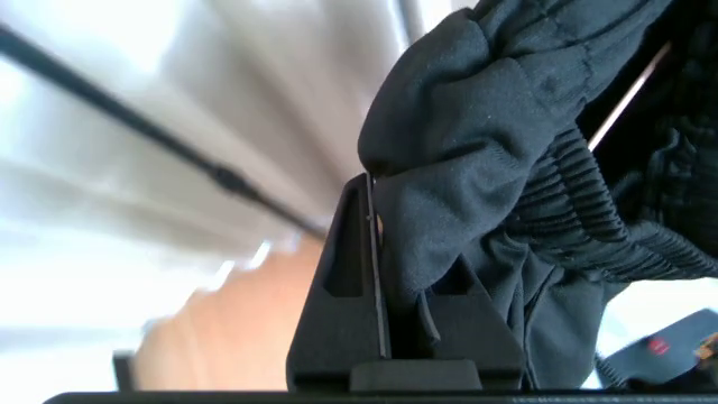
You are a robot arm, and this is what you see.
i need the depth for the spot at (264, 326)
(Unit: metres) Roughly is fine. The spot at (264, 326) sits about 1.33 metres away.
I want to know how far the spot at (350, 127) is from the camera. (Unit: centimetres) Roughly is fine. Close to 95 centimetres.
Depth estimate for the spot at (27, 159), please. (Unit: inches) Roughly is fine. Around 23 inches.
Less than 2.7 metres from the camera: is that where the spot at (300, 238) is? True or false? True
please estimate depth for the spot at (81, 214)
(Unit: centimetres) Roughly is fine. Around 76 centimetres.
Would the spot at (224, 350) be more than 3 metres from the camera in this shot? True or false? False
